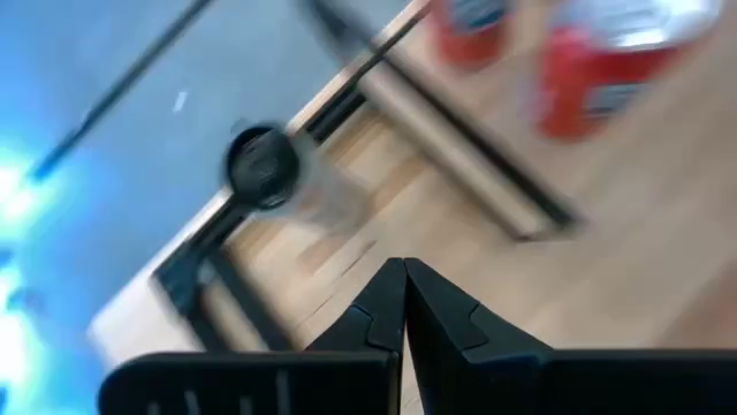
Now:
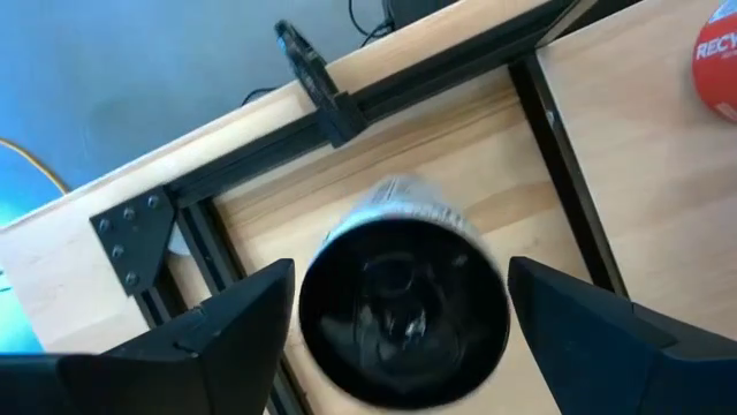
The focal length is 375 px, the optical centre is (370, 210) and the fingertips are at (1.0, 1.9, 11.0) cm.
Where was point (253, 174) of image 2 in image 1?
[241, 219]
